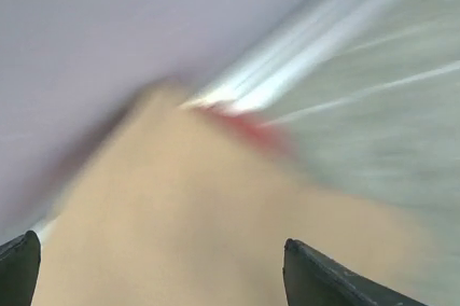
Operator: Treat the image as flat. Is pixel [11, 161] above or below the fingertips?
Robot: Above.
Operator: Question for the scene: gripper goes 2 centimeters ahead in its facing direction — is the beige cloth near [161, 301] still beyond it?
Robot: Yes.
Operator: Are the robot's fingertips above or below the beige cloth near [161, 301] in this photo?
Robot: Above.
